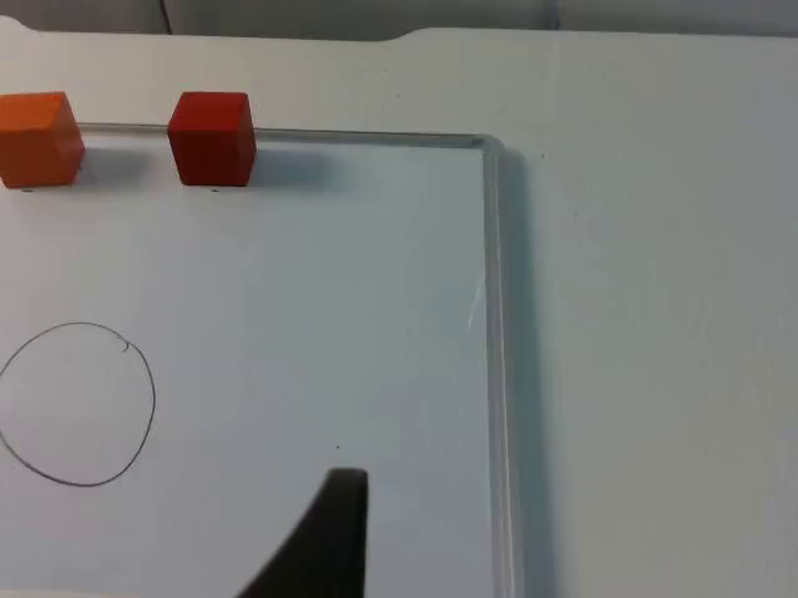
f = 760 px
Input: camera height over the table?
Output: 14.5 inches
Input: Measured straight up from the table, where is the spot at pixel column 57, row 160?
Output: 1.2 inches
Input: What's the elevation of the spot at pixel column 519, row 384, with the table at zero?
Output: 0.0 inches
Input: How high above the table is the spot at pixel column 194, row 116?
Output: 2.3 inches
